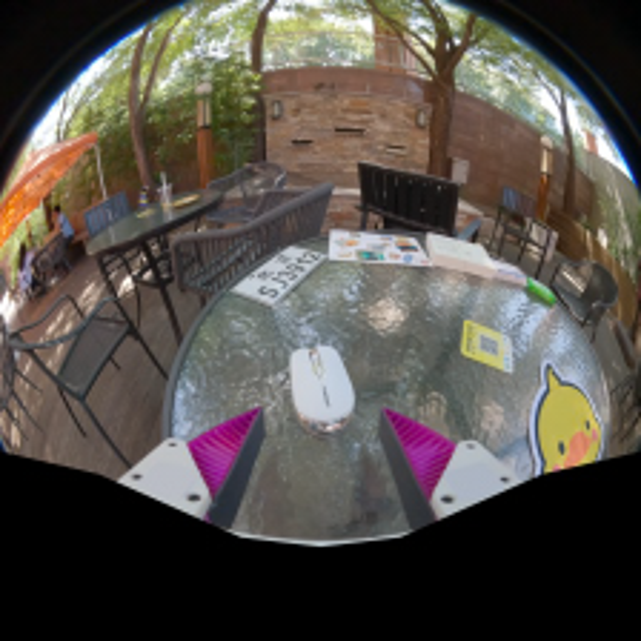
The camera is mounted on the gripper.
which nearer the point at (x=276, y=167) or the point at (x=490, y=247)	The point at (x=276, y=167)
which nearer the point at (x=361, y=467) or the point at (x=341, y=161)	The point at (x=361, y=467)
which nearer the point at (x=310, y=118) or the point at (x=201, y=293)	The point at (x=201, y=293)
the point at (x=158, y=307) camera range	5.2 ft
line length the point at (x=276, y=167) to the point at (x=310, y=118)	7.1 ft
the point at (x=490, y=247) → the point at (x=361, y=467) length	10.5 ft
